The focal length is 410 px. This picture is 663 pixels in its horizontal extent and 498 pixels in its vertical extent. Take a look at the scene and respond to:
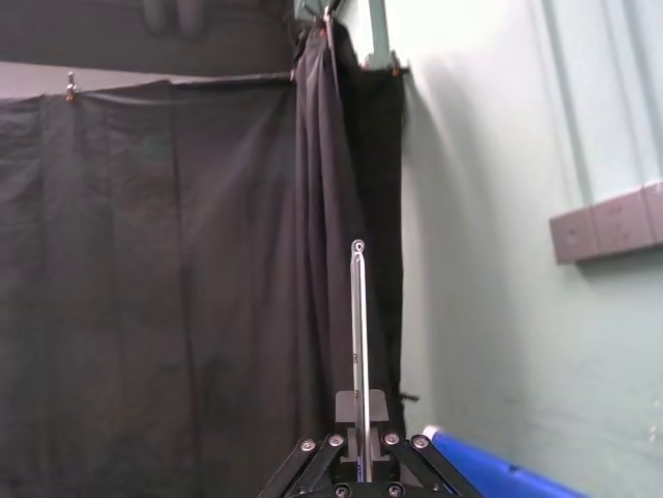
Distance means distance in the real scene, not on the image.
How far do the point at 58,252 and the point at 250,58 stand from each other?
1.755 meters

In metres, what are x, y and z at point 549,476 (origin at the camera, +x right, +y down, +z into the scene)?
(0.431, 0.445, 0.814)

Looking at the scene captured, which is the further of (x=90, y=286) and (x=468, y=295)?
(x=90, y=286)

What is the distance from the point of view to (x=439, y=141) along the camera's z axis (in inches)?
44.90

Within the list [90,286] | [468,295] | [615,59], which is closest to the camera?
[615,59]

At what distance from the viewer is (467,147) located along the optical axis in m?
1.026

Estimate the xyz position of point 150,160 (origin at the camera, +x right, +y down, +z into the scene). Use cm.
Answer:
(-55.3, -28.5, 121.4)

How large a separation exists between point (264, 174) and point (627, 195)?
93.0cm

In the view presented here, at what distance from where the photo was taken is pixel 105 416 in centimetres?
109.8

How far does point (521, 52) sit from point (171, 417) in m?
1.236

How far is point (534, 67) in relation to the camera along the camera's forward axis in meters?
0.813

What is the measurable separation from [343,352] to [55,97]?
1.188 metres

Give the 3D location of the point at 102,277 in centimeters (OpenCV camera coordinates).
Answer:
(-66.2, 6.2, 115.0)

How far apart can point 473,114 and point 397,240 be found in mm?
408

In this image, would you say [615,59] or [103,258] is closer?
[615,59]

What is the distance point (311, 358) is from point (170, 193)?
2.115ft

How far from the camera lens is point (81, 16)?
234.9 centimetres

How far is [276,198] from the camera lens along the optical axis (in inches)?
48.71

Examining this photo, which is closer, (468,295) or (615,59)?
(615,59)

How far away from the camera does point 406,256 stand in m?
1.352

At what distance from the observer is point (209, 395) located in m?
1.132

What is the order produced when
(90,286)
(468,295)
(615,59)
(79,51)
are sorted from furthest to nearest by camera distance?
(79,51) > (90,286) > (468,295) > (615,59)

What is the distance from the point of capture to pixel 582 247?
68.2 centimetres
